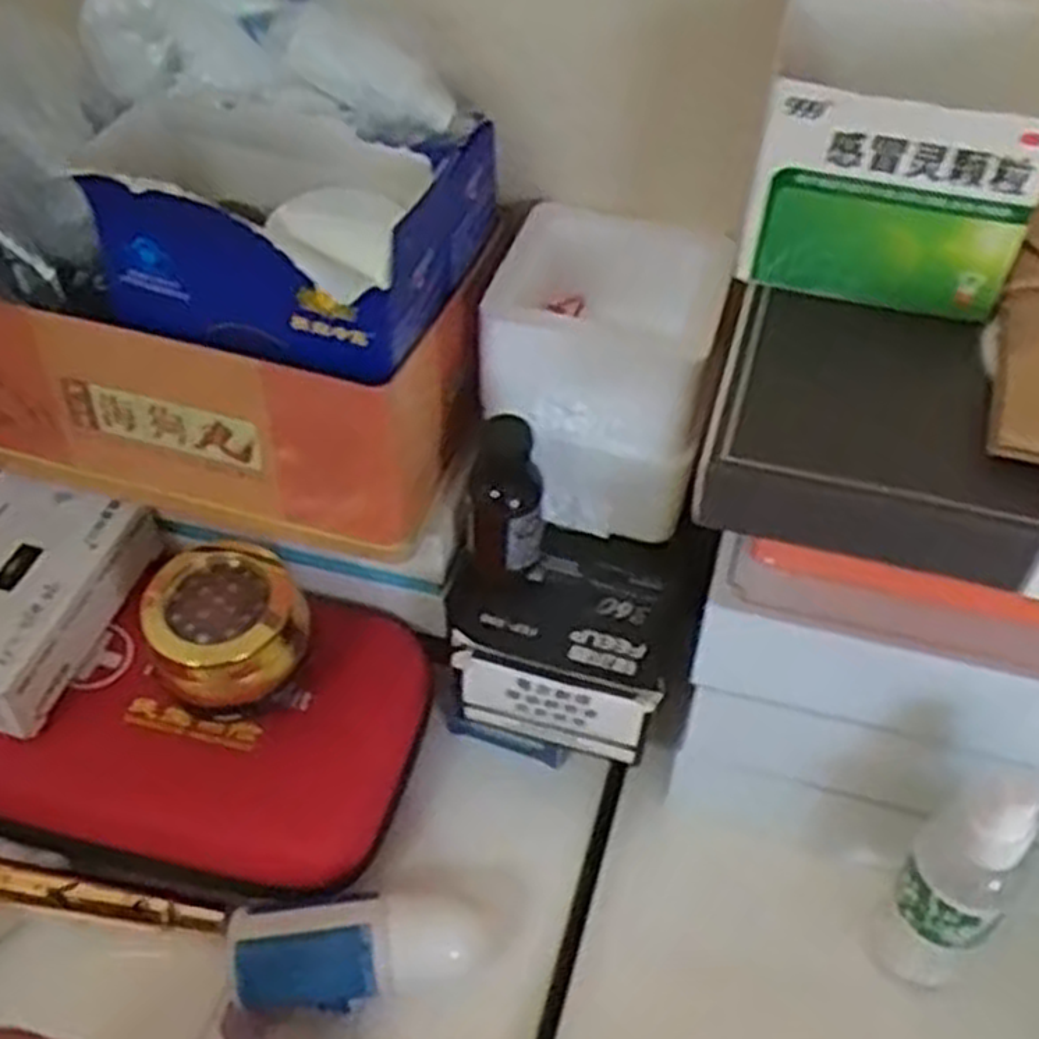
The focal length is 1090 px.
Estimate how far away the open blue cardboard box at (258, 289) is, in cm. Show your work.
Opposite edges: (102, 274), (492, 223)
Physical span ≈ 14.4 cm
Span in pixels = √((492 - 102)² + (274 - 223)²) = 393 px
Distance = focal length · physical span / span in pixels = 1090 · 14.4 / 393 = 39.9 cm
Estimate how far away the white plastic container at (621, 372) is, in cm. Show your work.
Opposite edges: (621, 216), (559, 526)
Physical span ≈ 13.5 cm
Span in pixels = √((621 - 559)² + (526 - 216)²) = 316 px
Distance = focal length · physical span / span in pixels = 1090 · 13.5 / 316 = 46.6 cm
